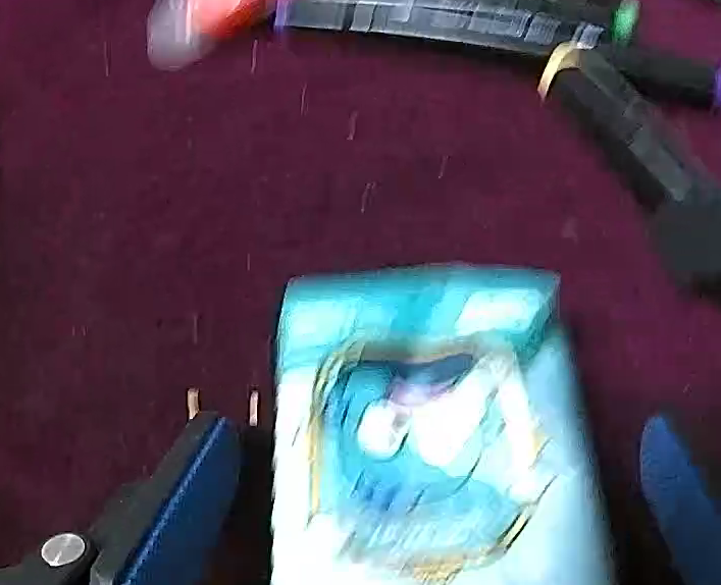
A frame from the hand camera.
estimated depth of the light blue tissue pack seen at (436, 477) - 9.5 centimeters
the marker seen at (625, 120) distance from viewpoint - 13.6 centimeters
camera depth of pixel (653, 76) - 15.6 centimeters
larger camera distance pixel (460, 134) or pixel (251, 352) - Pixel (460, 134)
